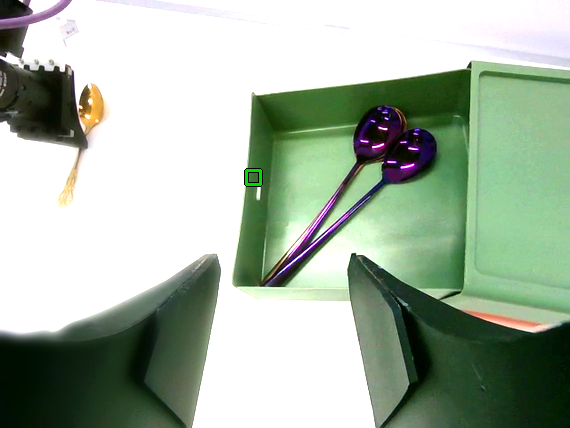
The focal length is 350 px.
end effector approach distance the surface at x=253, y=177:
144 millimetres
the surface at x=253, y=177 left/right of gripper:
left
